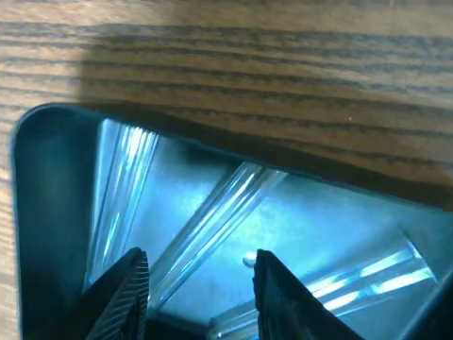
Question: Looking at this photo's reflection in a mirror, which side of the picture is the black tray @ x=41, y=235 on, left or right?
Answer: right

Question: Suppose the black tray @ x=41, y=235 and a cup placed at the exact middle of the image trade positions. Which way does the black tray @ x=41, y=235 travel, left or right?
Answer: right

